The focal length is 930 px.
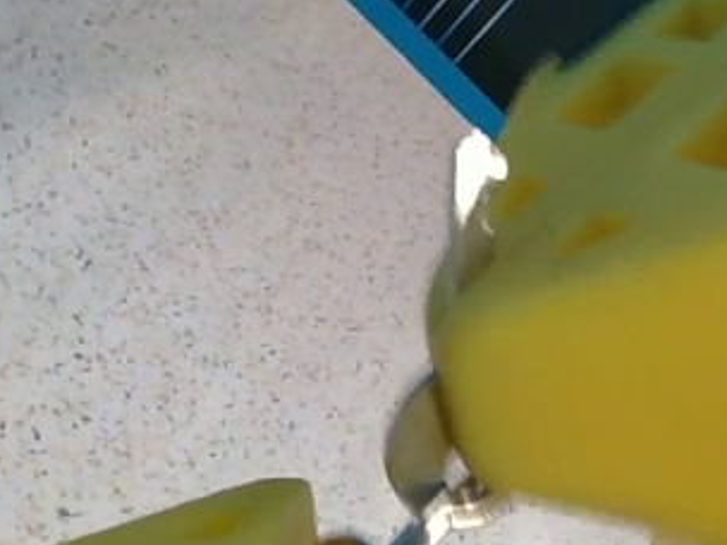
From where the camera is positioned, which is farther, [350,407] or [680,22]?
[350,407]

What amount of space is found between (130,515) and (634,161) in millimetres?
289

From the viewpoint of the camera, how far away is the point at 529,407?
0.068 meters

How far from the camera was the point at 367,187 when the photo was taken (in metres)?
0.511

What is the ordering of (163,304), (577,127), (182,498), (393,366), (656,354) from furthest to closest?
(393,366) → (163,304) → (182,498) → (577,127) → (656,354)

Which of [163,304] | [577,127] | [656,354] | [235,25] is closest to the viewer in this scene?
[656,354]

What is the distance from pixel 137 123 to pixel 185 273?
3.28 inches

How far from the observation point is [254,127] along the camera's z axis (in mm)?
486

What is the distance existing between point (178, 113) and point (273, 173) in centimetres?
5.4

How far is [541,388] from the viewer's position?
6.7 cm

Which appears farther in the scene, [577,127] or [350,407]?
[350,407]

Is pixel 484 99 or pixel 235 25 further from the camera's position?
pixel 484 99

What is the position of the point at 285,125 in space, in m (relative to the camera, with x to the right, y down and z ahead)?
(-0.041, -0.080, 0.504)

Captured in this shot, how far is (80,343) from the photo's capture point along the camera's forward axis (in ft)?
1.165

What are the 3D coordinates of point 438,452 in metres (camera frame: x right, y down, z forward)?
(0.006, 0.014, 0.076)

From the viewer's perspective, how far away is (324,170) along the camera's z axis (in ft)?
1.632

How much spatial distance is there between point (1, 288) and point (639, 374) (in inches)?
12.71

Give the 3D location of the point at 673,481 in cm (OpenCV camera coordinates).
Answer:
(2.2, 1.5, 6.5)

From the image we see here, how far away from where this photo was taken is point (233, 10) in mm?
536

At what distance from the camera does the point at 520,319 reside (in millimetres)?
66

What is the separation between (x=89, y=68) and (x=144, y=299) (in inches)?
5.03

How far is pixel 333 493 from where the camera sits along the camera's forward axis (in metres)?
0.380

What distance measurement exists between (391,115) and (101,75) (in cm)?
18.8
